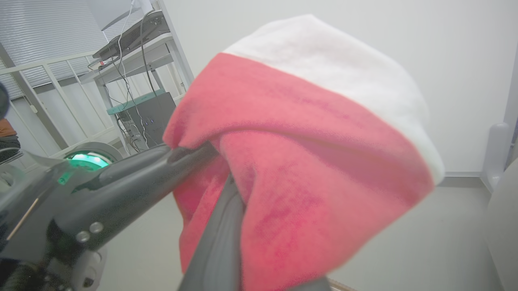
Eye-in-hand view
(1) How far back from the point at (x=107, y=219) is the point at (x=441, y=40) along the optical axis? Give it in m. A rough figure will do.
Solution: 0.39 m
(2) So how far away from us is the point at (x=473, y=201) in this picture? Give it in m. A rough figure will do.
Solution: 0.58 m
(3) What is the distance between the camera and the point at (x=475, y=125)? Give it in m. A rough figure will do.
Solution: 0.52 m
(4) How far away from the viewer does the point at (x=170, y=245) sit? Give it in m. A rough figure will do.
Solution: 0.80 m
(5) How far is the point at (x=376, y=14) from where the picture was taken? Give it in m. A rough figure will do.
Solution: 0.49 m
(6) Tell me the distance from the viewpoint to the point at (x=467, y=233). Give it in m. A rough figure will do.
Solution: 0.51 m
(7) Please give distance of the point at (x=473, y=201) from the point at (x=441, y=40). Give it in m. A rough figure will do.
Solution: 0.50 m
